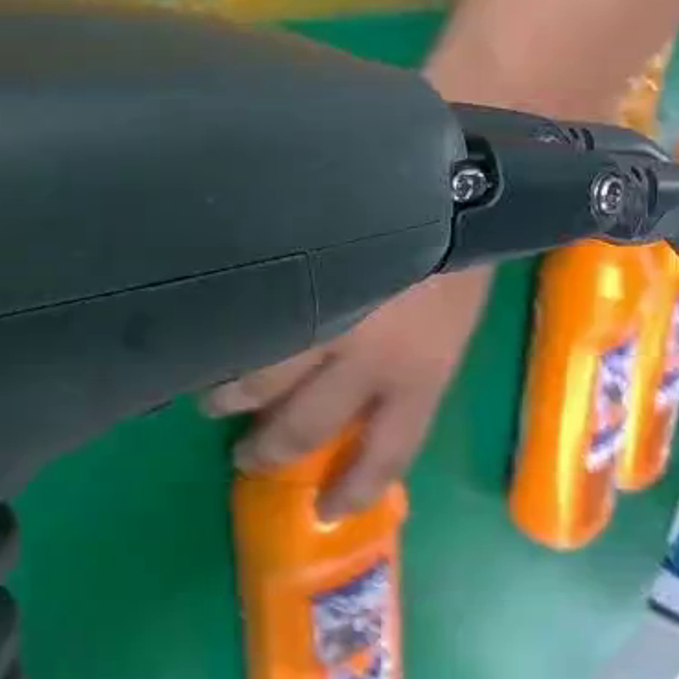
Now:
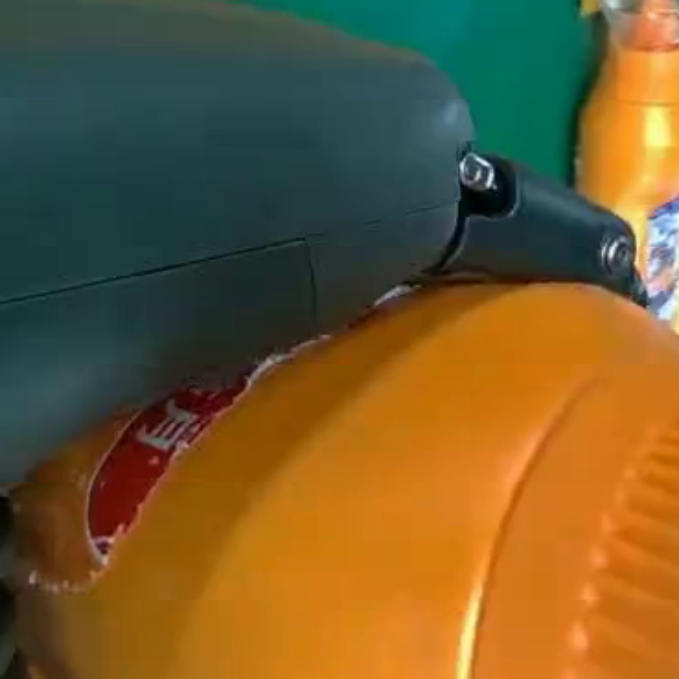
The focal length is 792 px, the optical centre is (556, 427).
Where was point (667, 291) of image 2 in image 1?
[614, 427]
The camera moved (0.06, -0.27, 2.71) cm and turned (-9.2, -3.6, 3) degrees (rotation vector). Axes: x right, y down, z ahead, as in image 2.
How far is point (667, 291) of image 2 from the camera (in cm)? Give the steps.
In image 1: (614, 427)
Lens distortion: small
Corrected for the turn = (614, 427) rotated by (9.2, 3.6, -3) degrees = (662, 294)
Disparity in x = 662 − 667 = -5 px, too small to triangulate
Estimated depth ≈ 49.3 cm
